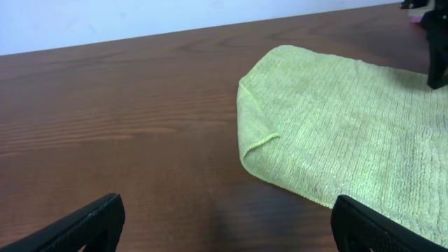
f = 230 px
Q: how far is the cloth at [343, 123] in front of gripper along the direction its pointing
(Unit: m)
A: Approx. 0.204 metres.
